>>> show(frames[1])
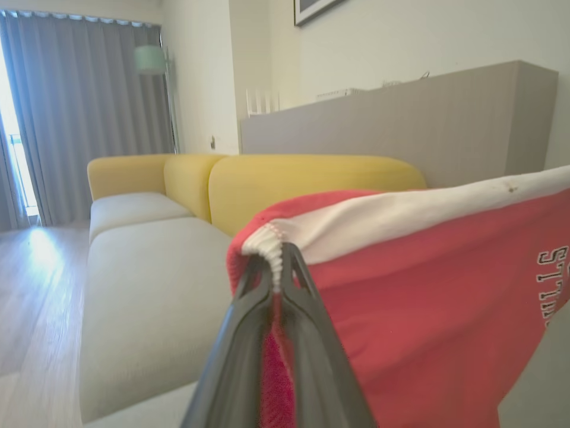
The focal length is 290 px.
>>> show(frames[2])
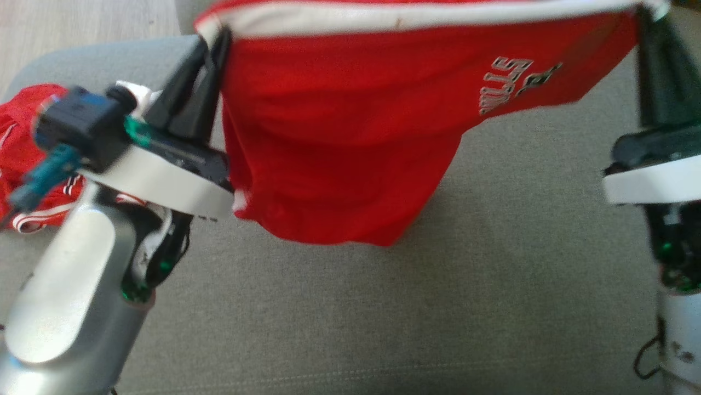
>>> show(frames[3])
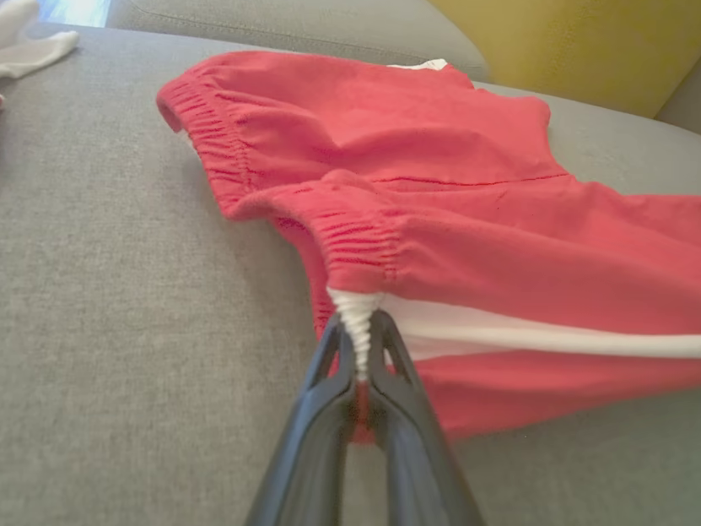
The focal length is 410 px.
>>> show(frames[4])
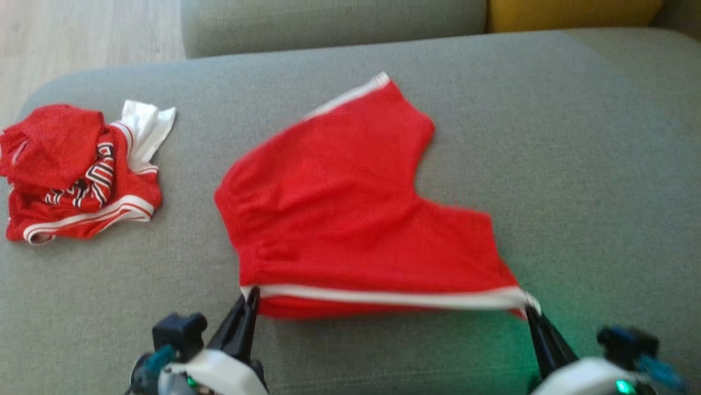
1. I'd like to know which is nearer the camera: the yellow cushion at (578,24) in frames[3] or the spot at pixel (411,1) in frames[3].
yellow cushion at (578,24) in frames[3]
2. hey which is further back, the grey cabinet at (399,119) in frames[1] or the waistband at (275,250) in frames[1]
grey cabinet
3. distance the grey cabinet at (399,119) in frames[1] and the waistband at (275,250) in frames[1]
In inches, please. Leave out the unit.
37.6
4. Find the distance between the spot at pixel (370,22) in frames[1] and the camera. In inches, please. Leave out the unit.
51.0
